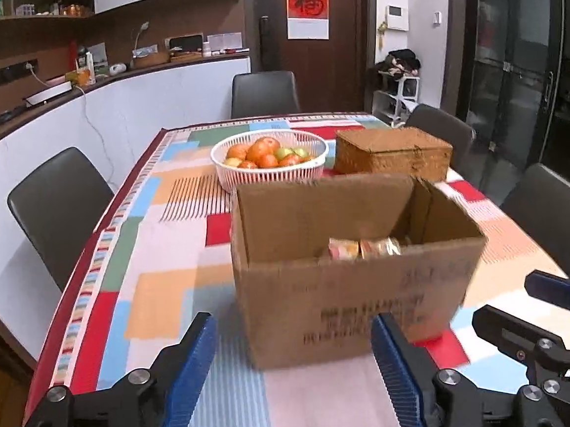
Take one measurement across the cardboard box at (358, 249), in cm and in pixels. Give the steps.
Physical span ≈ 19.9 cm
Opposite edges: (352, 175), (368, 351)
Span in pixels = √((368 − 352)² + (351 − 175)²) = 177 px
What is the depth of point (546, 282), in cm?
14.2
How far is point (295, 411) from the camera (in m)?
0.270
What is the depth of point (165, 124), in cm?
178.3
